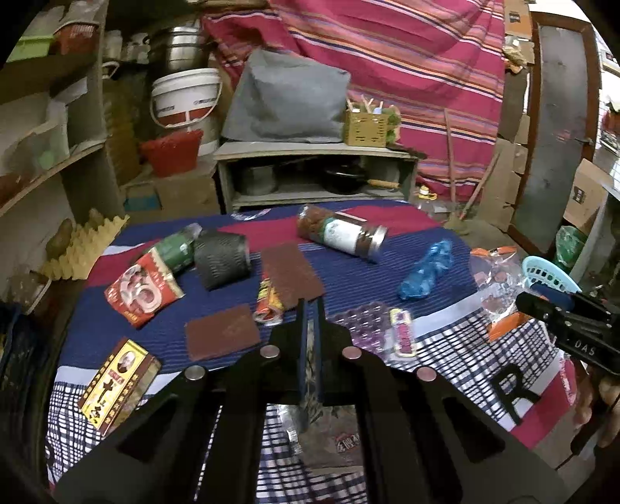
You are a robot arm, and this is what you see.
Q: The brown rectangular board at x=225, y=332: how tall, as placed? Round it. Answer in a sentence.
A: It's 0.02 metres tall.
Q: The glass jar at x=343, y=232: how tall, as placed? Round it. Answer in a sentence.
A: It stands 0.05 metres high.
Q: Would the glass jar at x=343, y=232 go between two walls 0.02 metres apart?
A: Nope.
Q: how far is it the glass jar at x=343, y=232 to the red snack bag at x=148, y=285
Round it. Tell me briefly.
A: Looks like 0.30 metres.
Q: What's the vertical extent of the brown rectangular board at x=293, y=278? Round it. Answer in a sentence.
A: Its top is 0.05 metres up.
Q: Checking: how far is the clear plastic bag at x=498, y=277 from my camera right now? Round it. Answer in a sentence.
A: The camera is 0.18 metres from the clear plastic bag at x=498, y=277.
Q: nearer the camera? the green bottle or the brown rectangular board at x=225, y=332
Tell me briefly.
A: Should be the brown rectangular board.
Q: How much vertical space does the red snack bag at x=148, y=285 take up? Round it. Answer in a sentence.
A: I'd say 0.05 metres.
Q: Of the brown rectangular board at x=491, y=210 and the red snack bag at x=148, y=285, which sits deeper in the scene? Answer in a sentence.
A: The brown rectangular board is further away.
